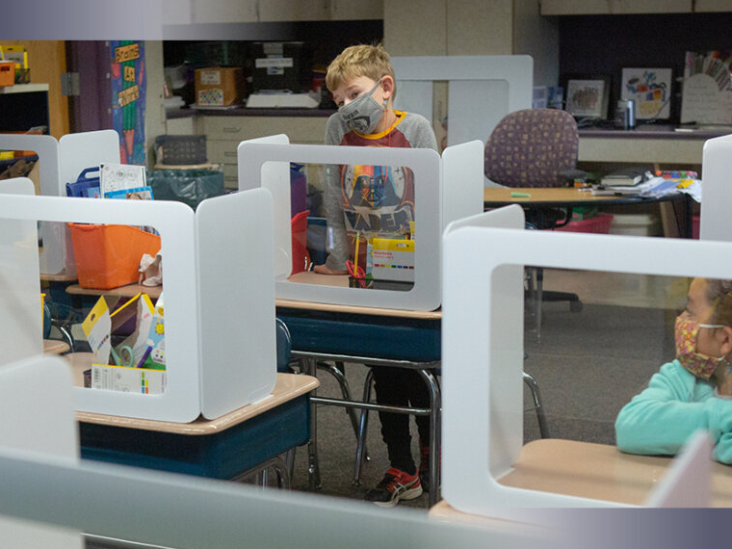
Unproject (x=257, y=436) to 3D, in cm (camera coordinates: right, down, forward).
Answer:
(-22, 32, 213)

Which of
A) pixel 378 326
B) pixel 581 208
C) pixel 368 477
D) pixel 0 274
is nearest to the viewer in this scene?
pixel 0 274

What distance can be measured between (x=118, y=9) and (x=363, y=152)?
1019 millimetres

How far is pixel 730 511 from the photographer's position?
1.89 feet

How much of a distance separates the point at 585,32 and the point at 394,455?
192 inches

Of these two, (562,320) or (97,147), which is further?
(97,147)

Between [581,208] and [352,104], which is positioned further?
[581,208]

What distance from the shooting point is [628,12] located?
6893 mm

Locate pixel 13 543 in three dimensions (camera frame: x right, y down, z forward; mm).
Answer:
(-287, 219, 869)

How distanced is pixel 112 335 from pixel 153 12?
19.5 feet

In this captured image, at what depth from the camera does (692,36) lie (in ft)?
23.2

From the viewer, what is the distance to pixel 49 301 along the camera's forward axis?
7.28 feet

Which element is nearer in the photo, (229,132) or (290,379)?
(290,379)

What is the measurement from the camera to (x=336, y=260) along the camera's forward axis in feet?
9.34

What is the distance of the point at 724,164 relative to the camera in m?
2.32

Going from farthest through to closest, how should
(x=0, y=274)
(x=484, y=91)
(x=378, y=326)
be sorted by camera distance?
(x=484, y=91) > (x=378, y=326) > (x=0, y=274)

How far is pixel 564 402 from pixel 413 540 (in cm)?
109

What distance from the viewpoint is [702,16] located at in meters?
7.05

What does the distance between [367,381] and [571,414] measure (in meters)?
1.79

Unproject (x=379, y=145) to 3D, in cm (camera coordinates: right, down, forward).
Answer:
(4, -38, 313)

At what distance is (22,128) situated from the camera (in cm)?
572

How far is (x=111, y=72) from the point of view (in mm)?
6155

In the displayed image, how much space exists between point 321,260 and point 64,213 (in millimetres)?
1015
